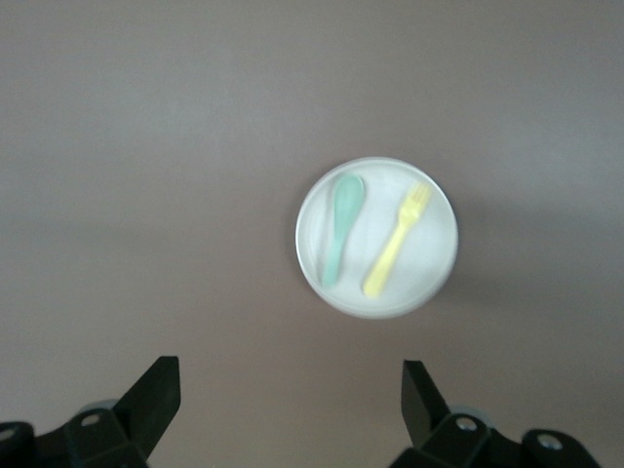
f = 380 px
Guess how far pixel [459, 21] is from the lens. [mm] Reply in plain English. Maybe 433 mm.
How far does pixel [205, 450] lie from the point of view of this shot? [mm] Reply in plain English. 569 mm, roughly.
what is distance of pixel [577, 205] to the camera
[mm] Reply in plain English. Somewhere near 466 mm.
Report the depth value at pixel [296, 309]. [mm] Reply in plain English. I'd say 515 mm.
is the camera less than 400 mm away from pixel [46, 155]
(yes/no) no
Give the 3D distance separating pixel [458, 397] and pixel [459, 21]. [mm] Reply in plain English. 483 mm
